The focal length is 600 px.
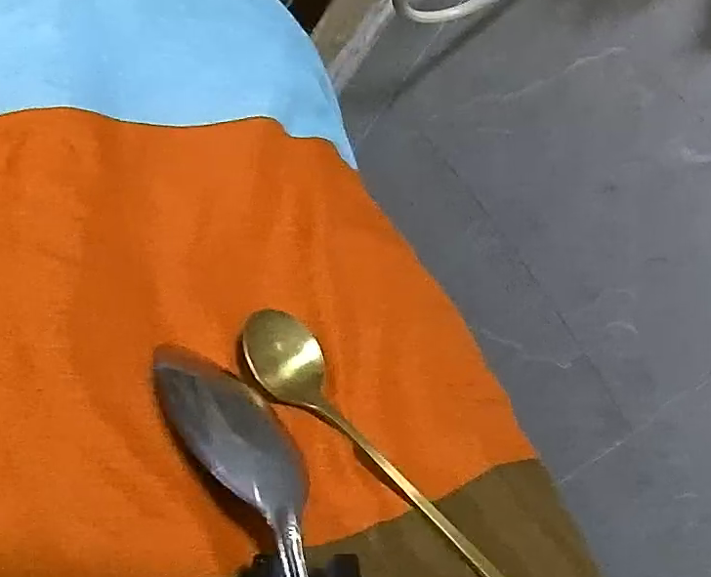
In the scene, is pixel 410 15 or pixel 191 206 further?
pixel 410 15

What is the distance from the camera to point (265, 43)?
11.02 inches

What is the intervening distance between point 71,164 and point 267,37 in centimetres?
15.2

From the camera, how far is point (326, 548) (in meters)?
0.130

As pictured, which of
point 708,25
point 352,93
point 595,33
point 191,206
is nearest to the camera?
point 191,206

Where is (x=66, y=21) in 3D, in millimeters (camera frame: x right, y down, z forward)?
(-113, -118, 212)

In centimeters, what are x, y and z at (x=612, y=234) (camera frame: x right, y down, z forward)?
(30.2, -7.5, 66.3)

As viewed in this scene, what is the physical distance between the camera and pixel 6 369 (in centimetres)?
11.4

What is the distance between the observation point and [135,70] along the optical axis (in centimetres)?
21.7

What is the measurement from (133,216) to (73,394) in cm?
6.8

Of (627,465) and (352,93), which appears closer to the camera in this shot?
(627,465)

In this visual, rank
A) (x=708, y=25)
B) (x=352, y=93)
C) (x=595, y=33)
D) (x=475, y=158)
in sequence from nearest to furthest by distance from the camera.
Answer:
(x=708, y=25) → (x=595, y=33) → (x=475, y=158) → (x=352, y=93)

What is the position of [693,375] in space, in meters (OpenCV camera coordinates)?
(0.377, 0.076, 0.586)

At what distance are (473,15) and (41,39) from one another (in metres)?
0.735

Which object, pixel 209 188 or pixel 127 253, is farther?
pixel 209 188

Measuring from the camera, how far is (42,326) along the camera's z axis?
12.7 centimetres

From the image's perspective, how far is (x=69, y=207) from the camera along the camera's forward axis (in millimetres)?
158

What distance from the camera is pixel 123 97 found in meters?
0.204

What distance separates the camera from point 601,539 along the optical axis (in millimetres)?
653

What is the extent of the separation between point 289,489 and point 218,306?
0.063m

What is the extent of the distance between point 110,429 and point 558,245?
0.676 meters

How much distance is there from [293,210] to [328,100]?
0.107 m

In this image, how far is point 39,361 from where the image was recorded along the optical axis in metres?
0.120
